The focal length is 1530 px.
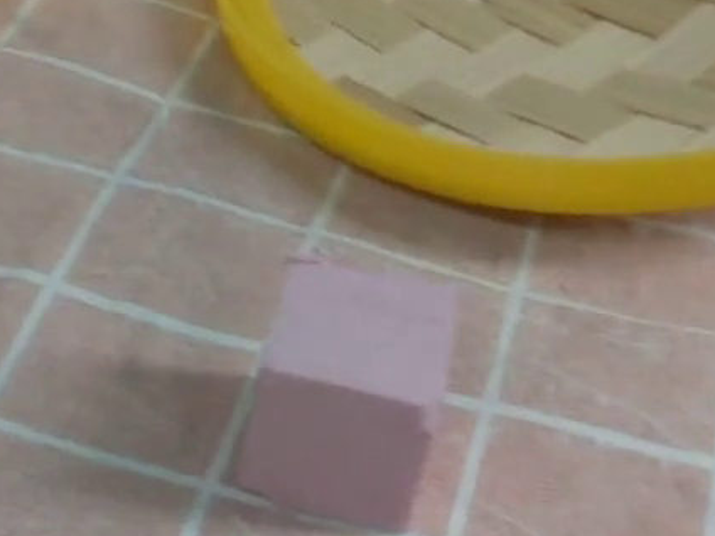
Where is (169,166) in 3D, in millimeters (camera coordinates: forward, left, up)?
(367, 45, 24)

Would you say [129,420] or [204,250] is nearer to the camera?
[129,420]

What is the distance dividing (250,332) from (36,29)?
12.4 cm

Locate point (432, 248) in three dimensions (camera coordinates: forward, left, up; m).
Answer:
(0.358, -0.017, 0.004)

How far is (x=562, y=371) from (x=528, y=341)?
11mm

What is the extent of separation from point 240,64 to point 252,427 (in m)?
0.15

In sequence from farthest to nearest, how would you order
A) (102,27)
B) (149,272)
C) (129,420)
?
1. (102,27)
2. (149,272)
3. (129,420)

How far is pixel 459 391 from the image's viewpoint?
32.3 cm

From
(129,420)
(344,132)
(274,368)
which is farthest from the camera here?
(344,132)

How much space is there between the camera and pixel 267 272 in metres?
0.34

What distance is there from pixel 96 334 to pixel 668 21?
177 millimetres

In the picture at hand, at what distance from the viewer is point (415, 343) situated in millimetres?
281

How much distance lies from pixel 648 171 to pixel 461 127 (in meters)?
0.05

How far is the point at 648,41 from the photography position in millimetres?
401

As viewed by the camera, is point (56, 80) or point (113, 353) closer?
point (113, 353)

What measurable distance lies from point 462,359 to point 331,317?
0.06m

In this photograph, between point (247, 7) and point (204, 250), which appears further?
point (247, 7)

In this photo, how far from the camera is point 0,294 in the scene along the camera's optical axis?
32.5 centimetres

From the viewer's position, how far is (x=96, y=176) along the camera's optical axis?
360 millimetres

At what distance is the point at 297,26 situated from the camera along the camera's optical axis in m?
0.41

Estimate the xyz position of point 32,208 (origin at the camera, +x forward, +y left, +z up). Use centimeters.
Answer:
(34.8, 7.4, 1.4)

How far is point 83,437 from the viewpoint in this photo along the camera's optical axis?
0.973ft

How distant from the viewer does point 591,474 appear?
0.31 meters
